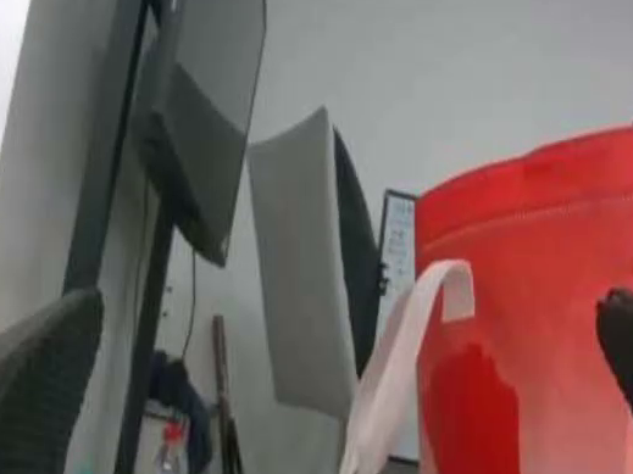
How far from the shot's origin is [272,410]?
111.93 inches

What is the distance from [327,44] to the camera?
9.457 ft

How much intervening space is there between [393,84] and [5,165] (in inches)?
88.19

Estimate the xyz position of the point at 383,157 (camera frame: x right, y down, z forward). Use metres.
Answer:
(0.307, -0.272, 2.794)

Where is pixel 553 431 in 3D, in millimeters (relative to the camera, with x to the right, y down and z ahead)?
(102, 63, 254)

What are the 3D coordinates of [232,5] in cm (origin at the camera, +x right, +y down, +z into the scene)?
(-15.9, -32.3, 113.6)

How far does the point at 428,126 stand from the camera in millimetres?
2826

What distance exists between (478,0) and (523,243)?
2.877 meters

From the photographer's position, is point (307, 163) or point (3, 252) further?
point (307, 163)

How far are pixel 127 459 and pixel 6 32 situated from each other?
2.714ft

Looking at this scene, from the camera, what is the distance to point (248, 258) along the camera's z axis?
114.41 inches

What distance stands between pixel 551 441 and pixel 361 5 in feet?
9.247

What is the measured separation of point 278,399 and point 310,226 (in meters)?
0.586

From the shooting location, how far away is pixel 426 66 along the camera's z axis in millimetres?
2879

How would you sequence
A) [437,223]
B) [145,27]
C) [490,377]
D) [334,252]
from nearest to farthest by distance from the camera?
[490,377] → [437,223] → [145,27] → [334,252]

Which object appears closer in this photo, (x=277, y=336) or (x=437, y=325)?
(x=437, y=325)

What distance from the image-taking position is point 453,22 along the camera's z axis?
2.924 m

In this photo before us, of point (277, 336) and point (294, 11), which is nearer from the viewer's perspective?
point (277, 336)

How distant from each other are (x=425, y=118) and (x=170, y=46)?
2.198 metres

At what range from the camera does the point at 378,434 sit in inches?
12.09

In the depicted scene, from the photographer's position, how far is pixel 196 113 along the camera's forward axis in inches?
37.08

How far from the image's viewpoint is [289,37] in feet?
9.441

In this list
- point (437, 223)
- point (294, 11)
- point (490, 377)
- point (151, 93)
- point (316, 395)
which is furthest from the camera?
point (294, 11)
